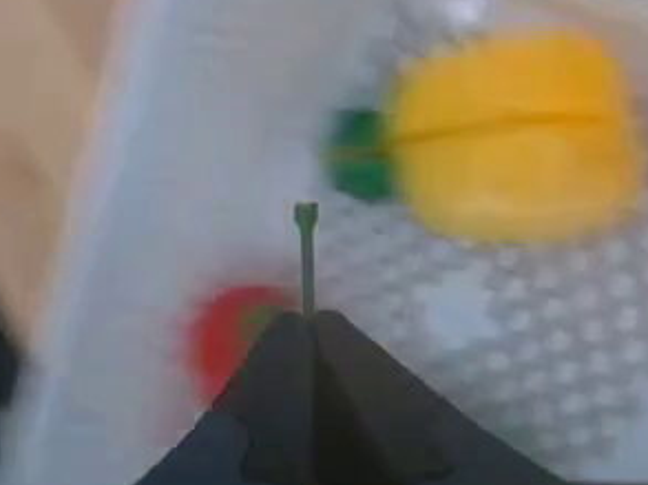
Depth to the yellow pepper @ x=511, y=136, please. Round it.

Around 15 centimetres.

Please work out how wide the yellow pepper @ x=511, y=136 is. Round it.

Around 6 centimetres.

